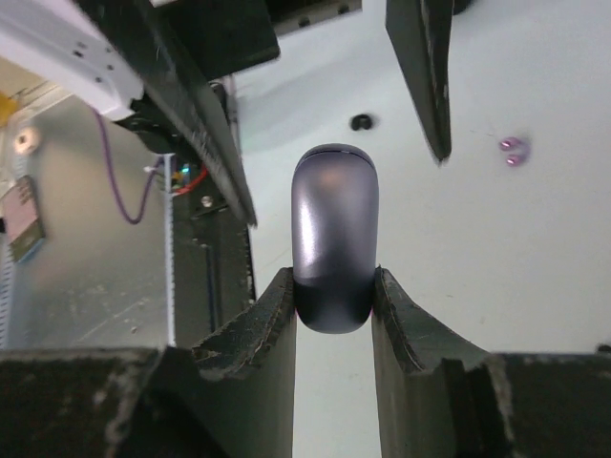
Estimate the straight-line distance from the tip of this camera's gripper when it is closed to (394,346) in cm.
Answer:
6.9

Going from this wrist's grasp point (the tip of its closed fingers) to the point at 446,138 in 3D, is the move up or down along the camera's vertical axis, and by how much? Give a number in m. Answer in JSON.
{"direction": "up", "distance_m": 0.057}

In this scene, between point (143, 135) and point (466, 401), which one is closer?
point (466, 401)

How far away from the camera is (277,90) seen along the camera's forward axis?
0.578m

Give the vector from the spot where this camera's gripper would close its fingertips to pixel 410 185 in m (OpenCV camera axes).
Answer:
(0.105, -0.066, 0.298)

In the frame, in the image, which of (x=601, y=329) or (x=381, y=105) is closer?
(x=601, y=329)

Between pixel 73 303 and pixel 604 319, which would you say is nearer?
pixel 604 319

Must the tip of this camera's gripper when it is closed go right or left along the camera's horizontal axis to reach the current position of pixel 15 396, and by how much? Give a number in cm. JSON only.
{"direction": "left", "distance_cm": 3.5}

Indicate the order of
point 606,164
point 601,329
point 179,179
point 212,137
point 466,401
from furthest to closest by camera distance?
point 179,179 → point 606,164 → point 601,329 → point 212,137 → point 466,401

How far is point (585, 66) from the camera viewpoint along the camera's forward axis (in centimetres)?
39.4

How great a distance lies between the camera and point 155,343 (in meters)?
0.547

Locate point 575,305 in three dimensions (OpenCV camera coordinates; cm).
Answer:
(23.9, 6.8, 34.3)

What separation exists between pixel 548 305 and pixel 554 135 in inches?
6.68

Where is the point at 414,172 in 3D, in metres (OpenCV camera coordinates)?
(0.122, -0.063, 0.449)

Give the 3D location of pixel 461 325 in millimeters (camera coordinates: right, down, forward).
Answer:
(151, 93, 383)

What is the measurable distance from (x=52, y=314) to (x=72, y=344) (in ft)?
0.241

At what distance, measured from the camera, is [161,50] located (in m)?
0.149

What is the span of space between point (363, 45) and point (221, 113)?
0.409m

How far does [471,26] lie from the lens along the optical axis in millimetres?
467

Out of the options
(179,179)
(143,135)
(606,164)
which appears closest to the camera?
(606,164)

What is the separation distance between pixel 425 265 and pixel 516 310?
3.79 inches

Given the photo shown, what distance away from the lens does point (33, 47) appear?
1.288ft

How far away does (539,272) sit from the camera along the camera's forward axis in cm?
36.3

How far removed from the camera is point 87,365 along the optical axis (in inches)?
1.39

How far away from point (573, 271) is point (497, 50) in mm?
258

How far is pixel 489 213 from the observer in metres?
0.399

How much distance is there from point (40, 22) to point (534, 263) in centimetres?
51.3
